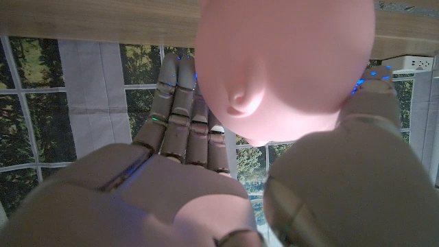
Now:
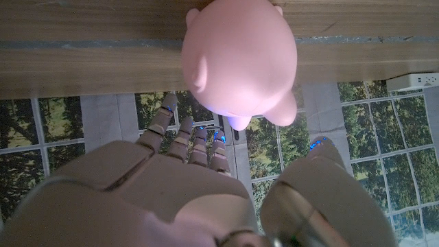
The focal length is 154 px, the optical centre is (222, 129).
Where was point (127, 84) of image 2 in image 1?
[109, 29]
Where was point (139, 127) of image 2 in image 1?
[125, 82]
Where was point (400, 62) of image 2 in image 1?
[398, 40]
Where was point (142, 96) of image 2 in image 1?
[127, 48]
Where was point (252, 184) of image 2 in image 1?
[237, 150]
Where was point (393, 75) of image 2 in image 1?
[389, 55]
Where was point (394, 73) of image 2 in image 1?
[391, 52]
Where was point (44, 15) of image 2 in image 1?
out of view
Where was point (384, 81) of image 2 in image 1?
[380, 61]
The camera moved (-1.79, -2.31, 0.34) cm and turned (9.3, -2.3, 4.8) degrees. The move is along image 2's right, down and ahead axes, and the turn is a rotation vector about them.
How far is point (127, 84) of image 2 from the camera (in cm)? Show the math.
Same point in image 1: (109, 29)
Lens distortion: small, but non-square pixels can throw off triangulation
Estimated depth ≈ 37.6 cm
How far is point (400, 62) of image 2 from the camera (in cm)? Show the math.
Same point in image 1: (398, 40)
Lens distortion: small, but non-square pixels can throw off triangulation
Estimated depth ≈ 42.5 cm
